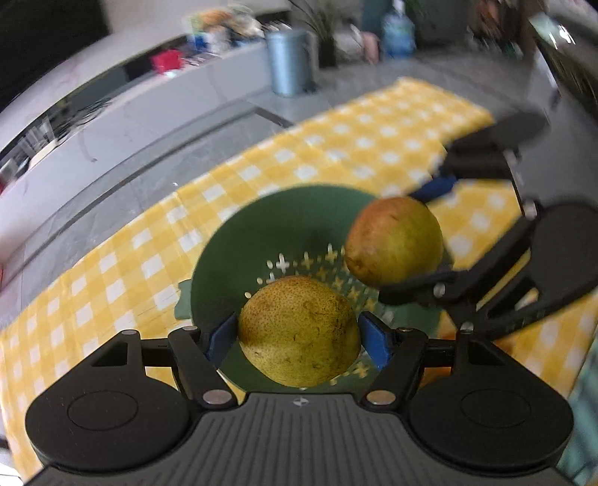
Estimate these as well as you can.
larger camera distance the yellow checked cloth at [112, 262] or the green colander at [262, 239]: The yellow checked cloth
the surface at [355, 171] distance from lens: 36.6 cm
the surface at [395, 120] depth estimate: 44.3 cm
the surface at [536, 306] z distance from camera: 7.5 cm
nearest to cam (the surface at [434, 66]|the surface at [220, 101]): The surface at [220, 101]
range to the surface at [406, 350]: 8.3 cm
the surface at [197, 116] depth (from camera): 133.9 cm
